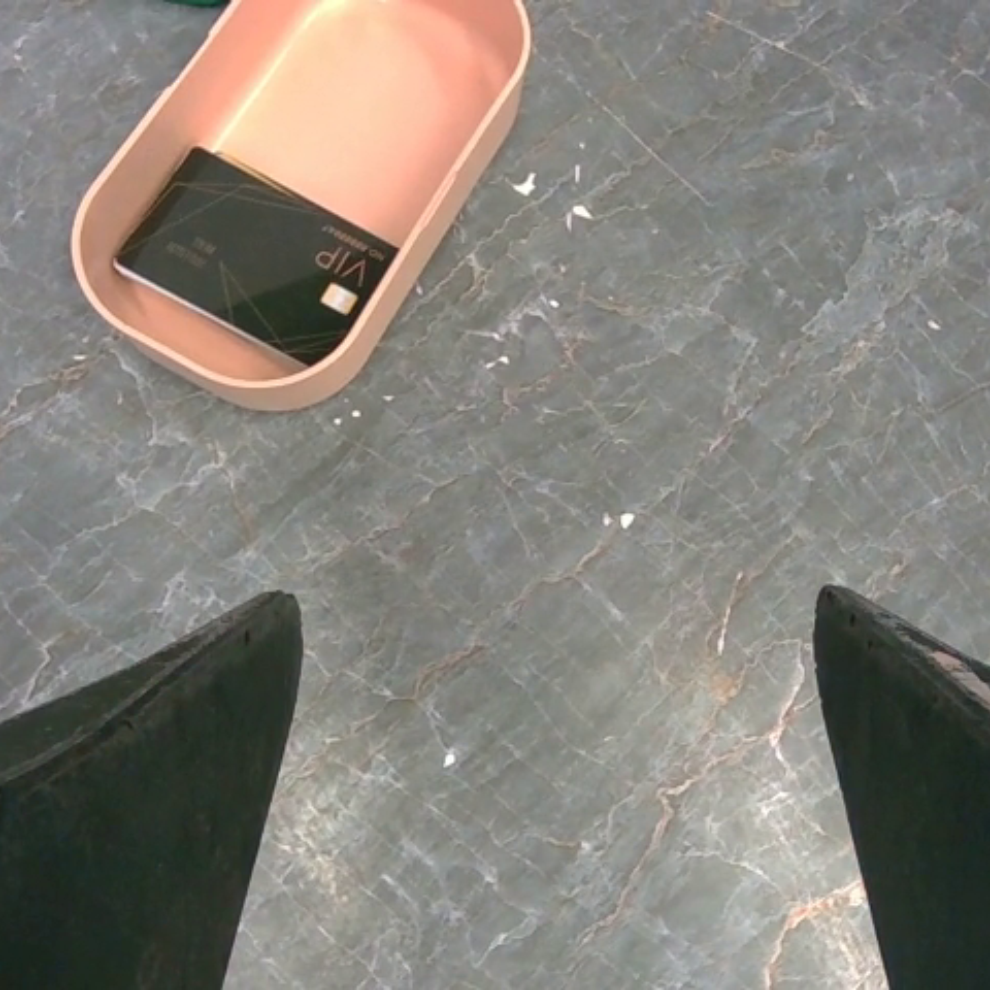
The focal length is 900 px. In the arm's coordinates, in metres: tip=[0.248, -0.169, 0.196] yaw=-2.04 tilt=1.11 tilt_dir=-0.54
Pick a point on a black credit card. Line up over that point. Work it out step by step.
Black credit card: pixel (238, 248)
Going straight down, the gripper lands at: (491, 659)
Offset right in the picture ≈ -0.095 m
Offset up in the picture ≈ 0.145 m
Picture right, in the arm's axes = (cos(yaw), sin(yaw)) = (cos(-2.04), sin(-2.04)) = (-0.452, -0.892)
Picture up, in the arm's axes = (-sin(yaw), cos(yaw)) = (0.892, -0.452)
Move = offset right × picture right + offset up × picture up = -0.095 × (-0.452, -0.892) + 0.145 × (0.892, -0.452) = (0.172, 0.019) m
New position = tip + move = (0.248, -0.169) + (0.172, 0.019) = (0.420, -0.150) m
Length of the move = √(0.172² + 0.019²) = 0.173 m
Lined up before moving (within 0.02 m)? 0.173 ≥ 0.02, so no
